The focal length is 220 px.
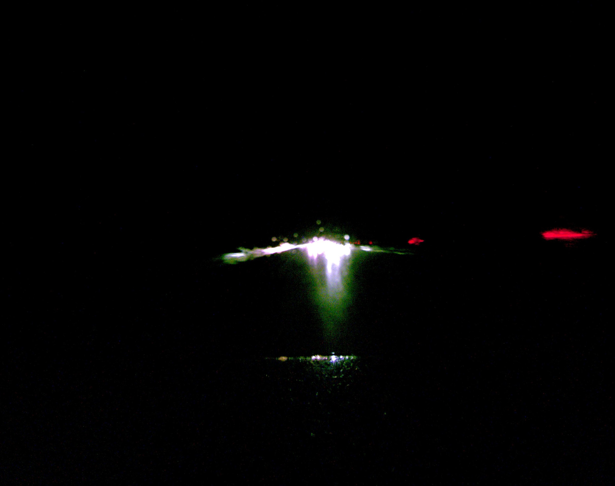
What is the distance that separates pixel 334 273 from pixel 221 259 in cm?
660

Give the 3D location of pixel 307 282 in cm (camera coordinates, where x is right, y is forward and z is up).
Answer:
(-3, 925, -160)

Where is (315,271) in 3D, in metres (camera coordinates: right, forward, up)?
(0.41, 12.57, -1.54)

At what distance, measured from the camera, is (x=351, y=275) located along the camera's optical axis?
10.6 m

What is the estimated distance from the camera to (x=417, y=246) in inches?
890

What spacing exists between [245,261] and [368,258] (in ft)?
35.6

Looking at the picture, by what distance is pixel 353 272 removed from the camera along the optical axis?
37.5 ft

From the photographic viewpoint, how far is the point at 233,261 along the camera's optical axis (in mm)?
14191

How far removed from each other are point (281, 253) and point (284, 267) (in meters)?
20.2

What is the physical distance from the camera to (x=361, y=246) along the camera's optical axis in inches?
1902

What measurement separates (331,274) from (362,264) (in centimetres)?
526

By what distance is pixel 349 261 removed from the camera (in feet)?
58.0

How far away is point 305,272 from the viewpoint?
12.5 meters

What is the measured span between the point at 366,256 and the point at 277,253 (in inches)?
581

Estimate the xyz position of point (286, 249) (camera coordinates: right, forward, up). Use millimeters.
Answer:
(-4682, 45138, -803)

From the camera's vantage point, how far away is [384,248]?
33.0 m

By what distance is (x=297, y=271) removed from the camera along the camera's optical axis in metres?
12.7
